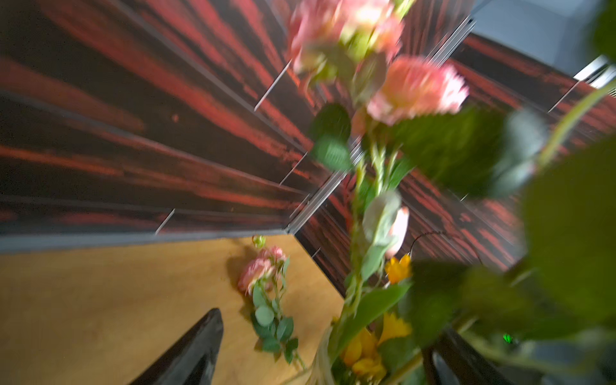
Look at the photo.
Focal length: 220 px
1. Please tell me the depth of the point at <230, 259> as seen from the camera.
It's about 46.6 centimeters away.
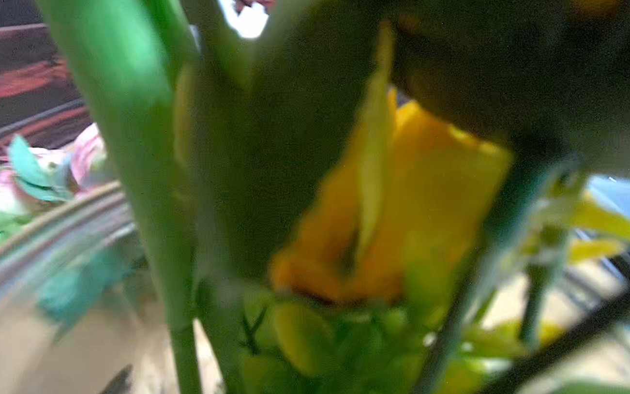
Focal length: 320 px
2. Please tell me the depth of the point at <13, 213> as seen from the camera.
It's about 23.8 centimeters away.
